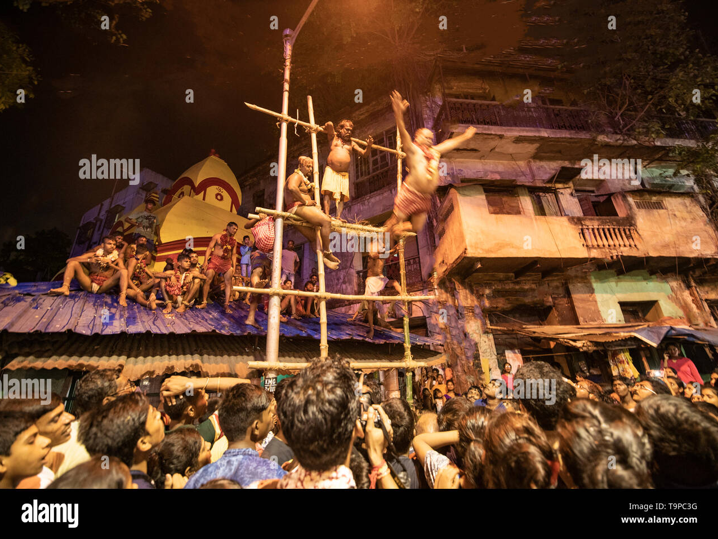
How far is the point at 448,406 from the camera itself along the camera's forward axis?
347 centimetres

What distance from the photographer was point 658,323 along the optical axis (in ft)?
38.9

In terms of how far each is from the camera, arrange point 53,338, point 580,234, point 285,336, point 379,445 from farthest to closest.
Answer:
1. point 580,234
2. point 285,336
3. point 53,338
4. point 379,445

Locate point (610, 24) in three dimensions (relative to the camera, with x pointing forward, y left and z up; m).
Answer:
(13.69, -10.77, 10.50)

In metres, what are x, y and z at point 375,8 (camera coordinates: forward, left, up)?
(13.37, -0.68, 10.93)

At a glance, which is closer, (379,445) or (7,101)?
(379,445)

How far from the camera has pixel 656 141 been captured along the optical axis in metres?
14.4

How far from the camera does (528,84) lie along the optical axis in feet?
52.7

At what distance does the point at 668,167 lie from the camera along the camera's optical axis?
1525 cm

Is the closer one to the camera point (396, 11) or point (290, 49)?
point (290, 49)

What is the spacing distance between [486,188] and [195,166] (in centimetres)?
1291

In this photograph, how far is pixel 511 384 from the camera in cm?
1091

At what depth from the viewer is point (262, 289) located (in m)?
4.50

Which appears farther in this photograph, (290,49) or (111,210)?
(111,210)

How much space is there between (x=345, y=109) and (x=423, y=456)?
18316 millimetres

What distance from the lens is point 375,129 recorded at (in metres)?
16.9

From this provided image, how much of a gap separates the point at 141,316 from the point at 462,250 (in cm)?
961

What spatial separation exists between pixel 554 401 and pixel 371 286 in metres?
4.68

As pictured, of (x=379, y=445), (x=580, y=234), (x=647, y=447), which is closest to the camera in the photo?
(x=647, y=447)

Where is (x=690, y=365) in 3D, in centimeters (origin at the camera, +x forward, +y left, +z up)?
(931, -967, -280)

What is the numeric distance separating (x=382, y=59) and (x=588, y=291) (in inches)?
539

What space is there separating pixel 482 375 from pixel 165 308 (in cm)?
1013

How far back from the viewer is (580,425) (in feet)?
5.22
